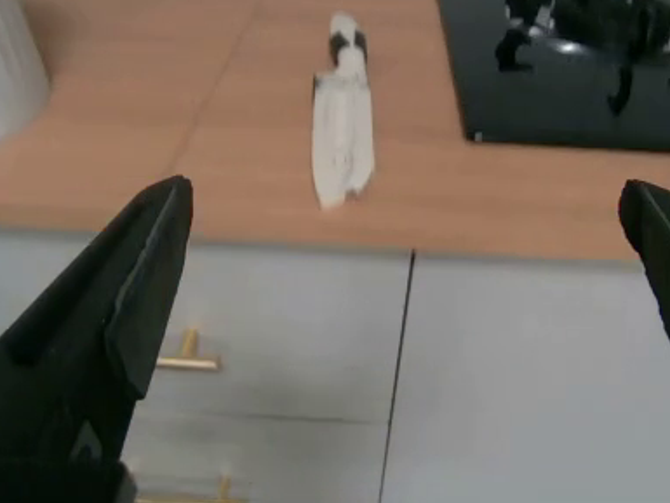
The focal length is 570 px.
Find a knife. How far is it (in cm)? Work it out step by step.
Position in the image: (343, 107)
Endpoints: (314, 111), (371, 111)
Apparent span = 371 - 314 = 57 px
Actual span ≈ 3.9 cm
Distance from the camera = focal length · actual span / apparent span = 570 · 3.9 / 57 = 39.0 cm
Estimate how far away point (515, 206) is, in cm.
33.6
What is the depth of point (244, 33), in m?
0.485
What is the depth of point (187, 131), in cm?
36.5
